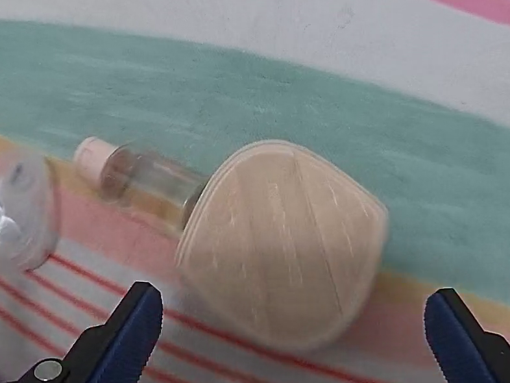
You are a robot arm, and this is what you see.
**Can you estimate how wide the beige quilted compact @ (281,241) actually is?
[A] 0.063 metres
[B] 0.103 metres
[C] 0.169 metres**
[A]

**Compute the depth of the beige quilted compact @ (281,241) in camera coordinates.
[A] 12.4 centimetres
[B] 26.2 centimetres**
[A]

